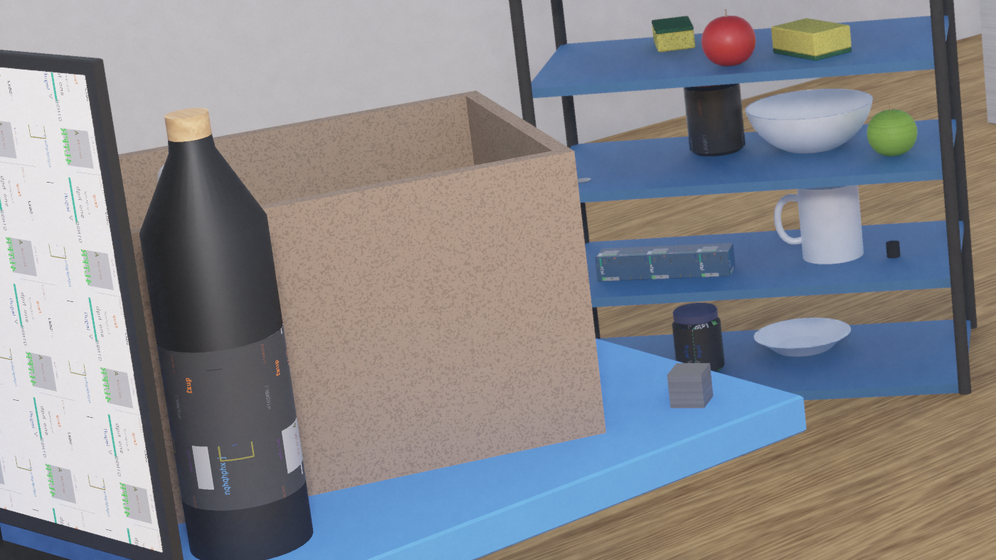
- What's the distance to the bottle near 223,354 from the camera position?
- 6 feet
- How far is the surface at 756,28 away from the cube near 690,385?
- 12 feet
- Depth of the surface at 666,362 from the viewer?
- 7 feet
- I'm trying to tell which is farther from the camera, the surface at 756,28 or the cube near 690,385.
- the surface at 756,28
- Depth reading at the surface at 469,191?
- 7 feet
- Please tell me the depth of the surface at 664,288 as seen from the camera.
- 13 feet
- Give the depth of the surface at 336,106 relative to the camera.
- 17 feet
